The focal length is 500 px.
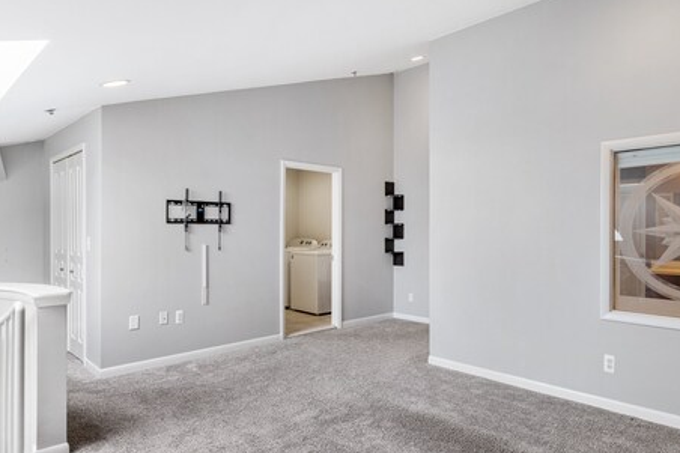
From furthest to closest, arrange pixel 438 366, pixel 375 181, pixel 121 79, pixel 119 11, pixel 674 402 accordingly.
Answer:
pixel 375 181
pixel 438 366
pixel 121 79
pixel 674 402
pixel 119 11

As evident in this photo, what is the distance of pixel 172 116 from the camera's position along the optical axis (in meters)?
4.63

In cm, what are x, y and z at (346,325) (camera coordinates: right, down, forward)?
(10, 121, 603)

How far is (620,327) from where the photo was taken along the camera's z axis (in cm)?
316

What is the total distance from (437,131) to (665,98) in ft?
5.95

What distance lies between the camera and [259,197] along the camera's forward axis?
521 centimetres

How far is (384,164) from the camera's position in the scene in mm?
6516

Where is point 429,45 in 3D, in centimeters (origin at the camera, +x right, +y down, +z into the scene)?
(81, -161, 446)

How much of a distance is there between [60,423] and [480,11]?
12.6 feet

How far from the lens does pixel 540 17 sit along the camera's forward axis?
363 centimetres

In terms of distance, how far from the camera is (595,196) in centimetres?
330

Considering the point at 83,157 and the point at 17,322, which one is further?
the point at 83,157

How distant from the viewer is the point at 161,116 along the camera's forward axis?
15.0ft

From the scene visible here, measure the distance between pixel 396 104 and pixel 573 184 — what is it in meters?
3.59

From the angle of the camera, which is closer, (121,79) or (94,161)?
(121,79)

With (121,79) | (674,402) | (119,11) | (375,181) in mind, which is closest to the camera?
(119,11)

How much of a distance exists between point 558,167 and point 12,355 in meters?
3.57

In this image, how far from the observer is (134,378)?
4164 millimetres

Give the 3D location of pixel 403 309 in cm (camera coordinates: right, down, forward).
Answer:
(85, 109, 649)

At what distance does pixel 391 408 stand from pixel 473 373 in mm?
990

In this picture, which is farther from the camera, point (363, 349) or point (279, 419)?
point (363, 349)

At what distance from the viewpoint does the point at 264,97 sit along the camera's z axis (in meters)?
5.29

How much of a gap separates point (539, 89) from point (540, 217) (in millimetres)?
951
